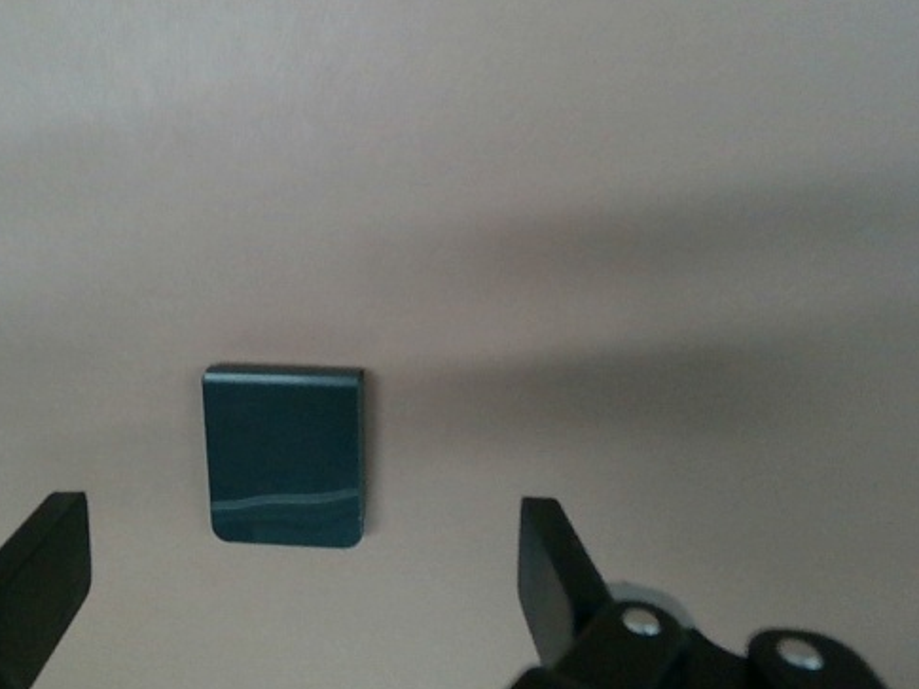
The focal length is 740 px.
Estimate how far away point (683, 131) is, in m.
0.30
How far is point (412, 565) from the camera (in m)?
0.35
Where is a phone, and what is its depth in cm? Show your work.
Position in the image: (285, 457)
Edges: (284, 366), (284, 546)
Size in the image = 546 - 366 = 180 px
Actual size ≈ 8.6 cm
Depth = focal length × actual size / size in the image = 740 × 8.6 / 180 = 35.4 cm
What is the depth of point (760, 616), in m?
0.33
